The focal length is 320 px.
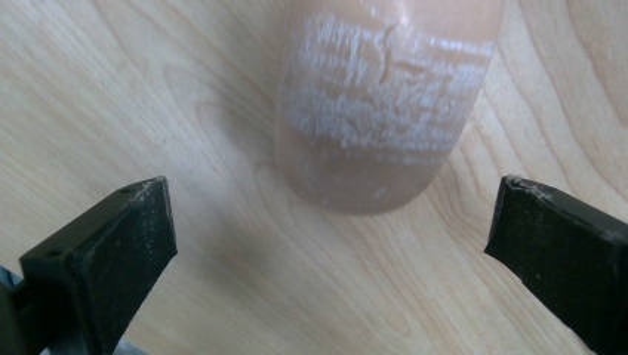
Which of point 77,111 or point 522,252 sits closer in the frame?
point 522,252

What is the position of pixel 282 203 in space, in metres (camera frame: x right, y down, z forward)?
(-0.013, 0.011, 0.132)

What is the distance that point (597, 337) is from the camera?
59mm

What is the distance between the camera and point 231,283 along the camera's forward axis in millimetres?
153

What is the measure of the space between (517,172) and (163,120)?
0.14m

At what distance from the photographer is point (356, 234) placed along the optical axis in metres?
0.14

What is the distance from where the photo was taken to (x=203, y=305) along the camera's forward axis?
160 mm

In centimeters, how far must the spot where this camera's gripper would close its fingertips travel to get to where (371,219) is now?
3.0

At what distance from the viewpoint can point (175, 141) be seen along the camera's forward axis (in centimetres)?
11.9

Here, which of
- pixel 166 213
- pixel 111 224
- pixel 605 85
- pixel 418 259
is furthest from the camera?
pixel 418 259

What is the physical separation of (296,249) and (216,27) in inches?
3.66

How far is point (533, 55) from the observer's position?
0.10 meters

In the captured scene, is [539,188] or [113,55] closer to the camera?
[539,188]

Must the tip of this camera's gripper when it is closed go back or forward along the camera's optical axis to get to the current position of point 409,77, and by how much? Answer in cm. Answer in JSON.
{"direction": "back", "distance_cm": 4.9}

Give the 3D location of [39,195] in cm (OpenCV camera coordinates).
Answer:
(-11.2, 0.8, 13.0)

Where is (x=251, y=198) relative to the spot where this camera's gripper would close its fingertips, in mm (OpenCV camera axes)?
(-34, 2, 19)

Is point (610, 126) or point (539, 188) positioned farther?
point (610, 126)

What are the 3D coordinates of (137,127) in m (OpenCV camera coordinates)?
(-0.064, -0.018, 0.117)

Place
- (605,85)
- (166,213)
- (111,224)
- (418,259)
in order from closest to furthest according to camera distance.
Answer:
(111,224)
(166,213)
(605,85)
(418,259)

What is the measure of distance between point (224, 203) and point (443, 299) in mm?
116

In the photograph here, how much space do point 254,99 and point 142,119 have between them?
0.135 ft

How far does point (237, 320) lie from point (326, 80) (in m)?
0.14

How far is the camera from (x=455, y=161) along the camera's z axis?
12.4cm

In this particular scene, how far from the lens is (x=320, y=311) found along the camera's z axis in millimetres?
162

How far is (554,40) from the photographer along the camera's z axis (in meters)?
0.10

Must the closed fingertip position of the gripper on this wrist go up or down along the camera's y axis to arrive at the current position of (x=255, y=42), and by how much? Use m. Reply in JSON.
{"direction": "up", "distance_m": 0.050}

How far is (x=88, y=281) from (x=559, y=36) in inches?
5.63
